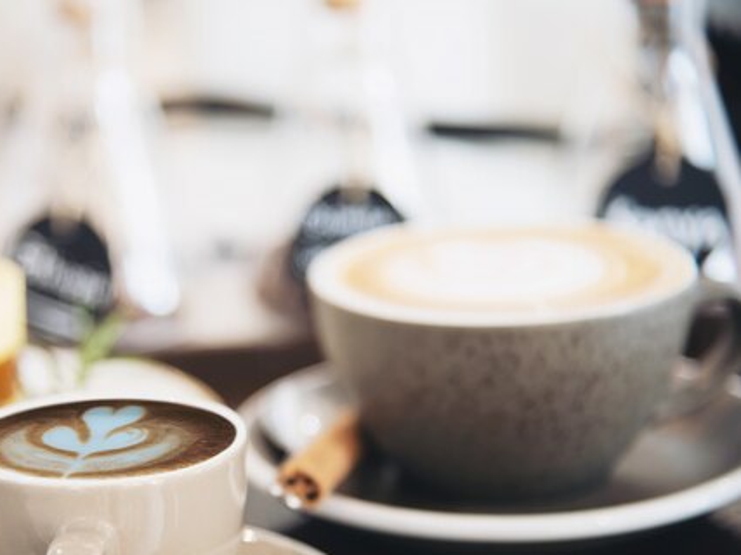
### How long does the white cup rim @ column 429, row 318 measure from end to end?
10.7 centimetres

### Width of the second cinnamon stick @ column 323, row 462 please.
1.3 centimetres

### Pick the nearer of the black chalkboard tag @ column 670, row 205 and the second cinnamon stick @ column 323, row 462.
the second cinnamon stick

